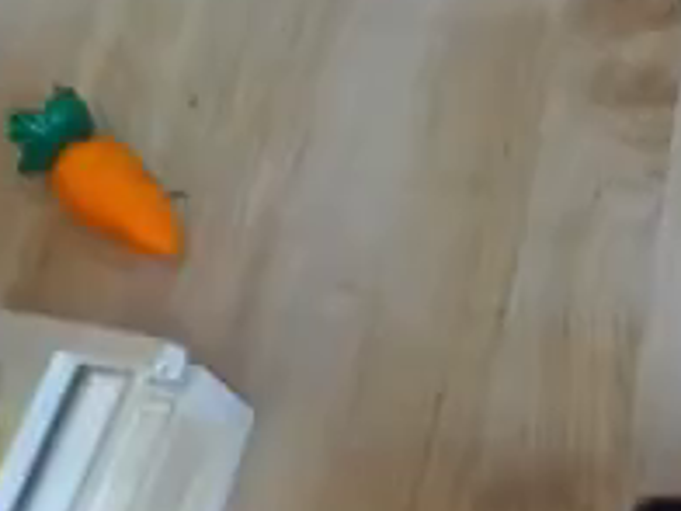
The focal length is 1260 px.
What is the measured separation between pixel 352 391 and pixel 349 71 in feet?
0.416

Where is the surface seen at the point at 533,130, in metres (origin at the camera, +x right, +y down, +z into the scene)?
(0.068, -0.044, 0.445)

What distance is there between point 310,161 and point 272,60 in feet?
0.159

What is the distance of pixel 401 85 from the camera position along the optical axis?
47.1 cm

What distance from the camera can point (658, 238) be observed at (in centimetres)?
41.1

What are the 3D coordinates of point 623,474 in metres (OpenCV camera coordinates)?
(0.086, 0.067, 0.378)

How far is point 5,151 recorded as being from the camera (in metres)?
0.514

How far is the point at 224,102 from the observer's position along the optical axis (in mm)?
493

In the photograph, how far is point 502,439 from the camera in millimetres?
396

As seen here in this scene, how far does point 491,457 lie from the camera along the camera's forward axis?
39.5cm

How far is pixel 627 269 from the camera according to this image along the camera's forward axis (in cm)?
40.9

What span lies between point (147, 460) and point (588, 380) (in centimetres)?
13.5

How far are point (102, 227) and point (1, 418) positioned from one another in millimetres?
96

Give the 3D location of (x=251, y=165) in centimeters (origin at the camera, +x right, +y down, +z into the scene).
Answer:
(-3.0, -3.2, 47.6)

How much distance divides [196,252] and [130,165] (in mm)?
36

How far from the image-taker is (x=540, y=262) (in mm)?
421

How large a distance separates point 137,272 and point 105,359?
87 mm

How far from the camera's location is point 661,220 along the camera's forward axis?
1.354 feet
